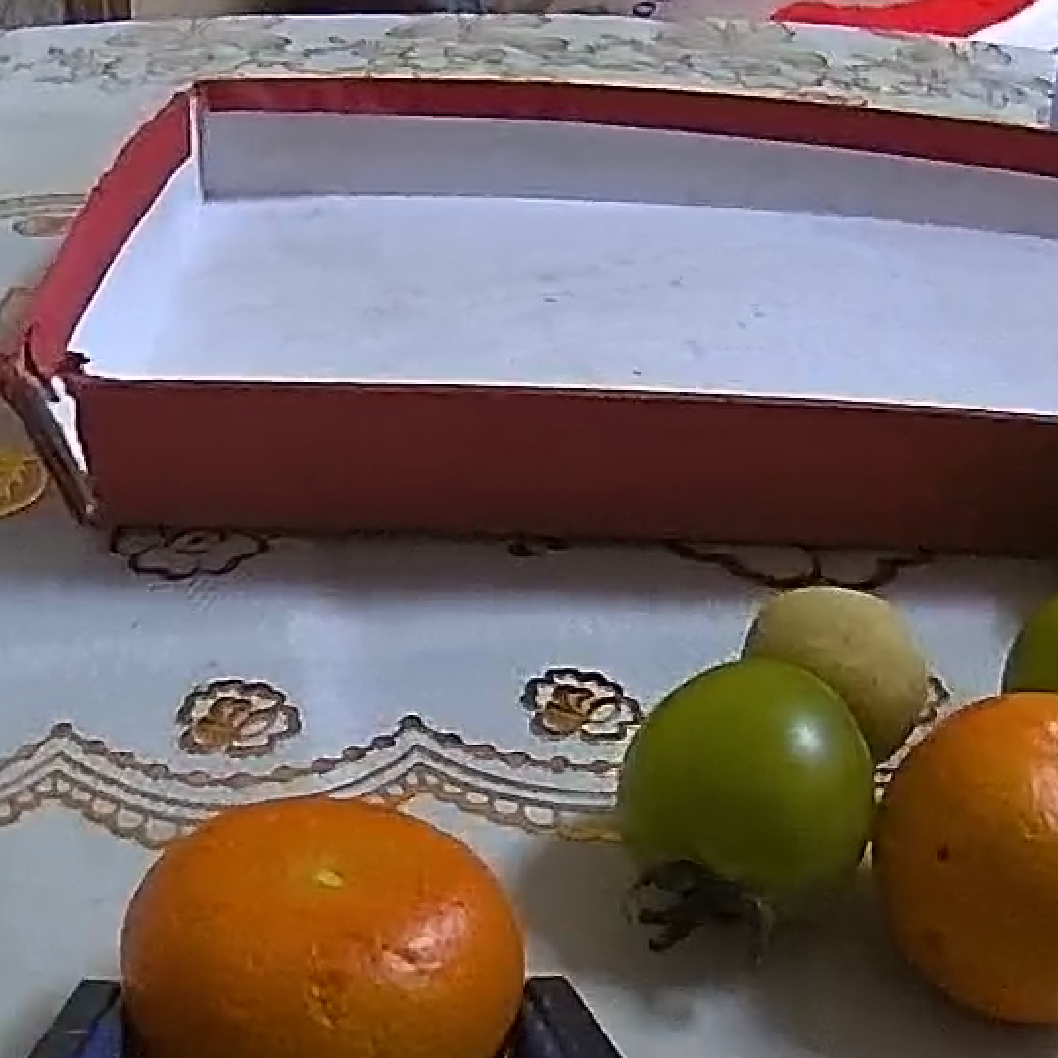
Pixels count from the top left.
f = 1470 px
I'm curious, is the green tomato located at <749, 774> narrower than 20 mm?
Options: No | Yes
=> No
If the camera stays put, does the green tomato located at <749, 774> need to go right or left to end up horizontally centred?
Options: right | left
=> left
